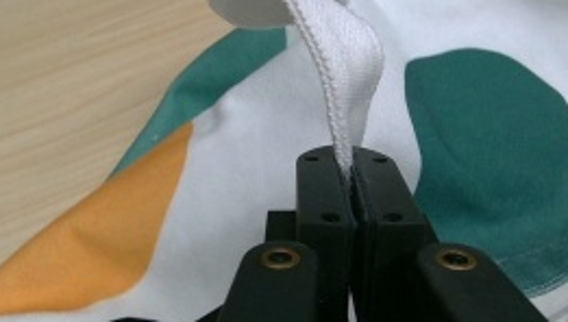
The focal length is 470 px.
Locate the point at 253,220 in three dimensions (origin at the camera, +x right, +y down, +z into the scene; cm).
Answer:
(-1.2, 2.5, 19.6)

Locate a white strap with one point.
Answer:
(336,42)

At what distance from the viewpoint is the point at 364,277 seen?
8.6cm

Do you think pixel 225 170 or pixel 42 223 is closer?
pixel 225 170

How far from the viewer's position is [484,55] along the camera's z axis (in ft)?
0.74

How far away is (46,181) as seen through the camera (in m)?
0.25

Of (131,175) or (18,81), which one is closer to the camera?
(131,175)

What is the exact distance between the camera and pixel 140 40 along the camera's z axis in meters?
0.31

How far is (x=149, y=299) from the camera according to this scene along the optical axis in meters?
0.18

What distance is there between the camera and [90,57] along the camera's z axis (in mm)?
302

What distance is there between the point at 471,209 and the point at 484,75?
0.07 meters

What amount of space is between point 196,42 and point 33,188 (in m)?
0.13

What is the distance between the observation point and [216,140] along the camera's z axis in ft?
0.69

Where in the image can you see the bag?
[525,122]

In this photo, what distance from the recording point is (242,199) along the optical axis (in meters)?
0.20

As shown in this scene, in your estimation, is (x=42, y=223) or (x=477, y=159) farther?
(x=42, y=223)

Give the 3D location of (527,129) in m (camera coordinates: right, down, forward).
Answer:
(0.112, -0.015, 0.211)

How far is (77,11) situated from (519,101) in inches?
10.97

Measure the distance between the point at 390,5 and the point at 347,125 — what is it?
0.13 meters
